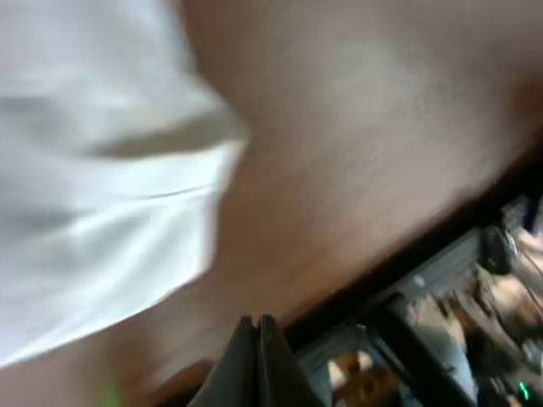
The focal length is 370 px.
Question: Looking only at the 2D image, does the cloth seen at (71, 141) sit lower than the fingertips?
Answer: No.

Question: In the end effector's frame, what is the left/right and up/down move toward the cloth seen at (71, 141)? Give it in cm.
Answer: Left by 6.8 cm, up by 3.4 cm.

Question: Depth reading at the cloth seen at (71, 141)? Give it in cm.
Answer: 13.2 cm.

